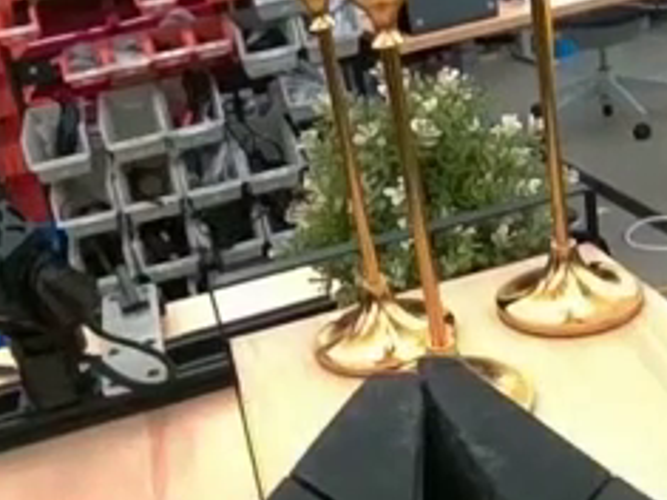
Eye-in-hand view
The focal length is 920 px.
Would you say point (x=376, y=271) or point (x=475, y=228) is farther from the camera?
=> Point (x=475, y=228).
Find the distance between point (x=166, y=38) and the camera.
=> 2268 millimeters.
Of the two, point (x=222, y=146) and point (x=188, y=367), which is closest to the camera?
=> Point (x=188, y=367).
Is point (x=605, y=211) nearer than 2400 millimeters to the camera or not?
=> No.
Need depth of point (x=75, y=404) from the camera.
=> 698 millimeters.
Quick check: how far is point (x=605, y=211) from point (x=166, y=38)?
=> 1612 millimeters.
